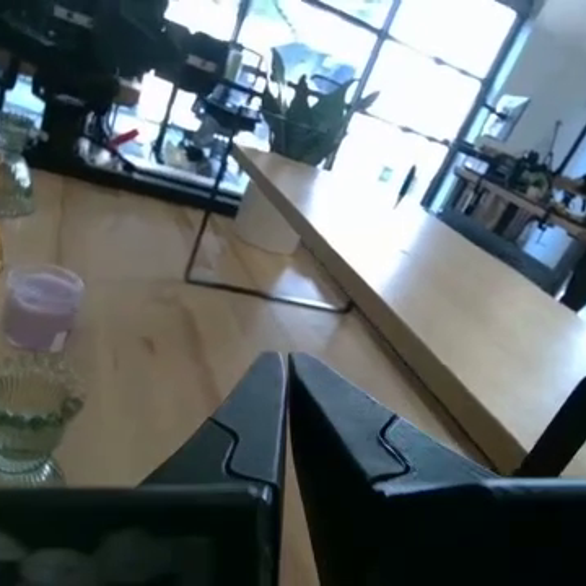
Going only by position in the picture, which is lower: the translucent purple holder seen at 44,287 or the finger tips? The finger tips are lower in the picture.
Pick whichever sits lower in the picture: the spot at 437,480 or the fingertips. The spot at 437,480 is lower in the picture.
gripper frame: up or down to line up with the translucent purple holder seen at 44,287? You'd move down.
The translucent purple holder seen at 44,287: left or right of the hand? Hmm, left.
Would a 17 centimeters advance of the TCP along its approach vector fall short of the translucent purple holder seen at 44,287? Yep
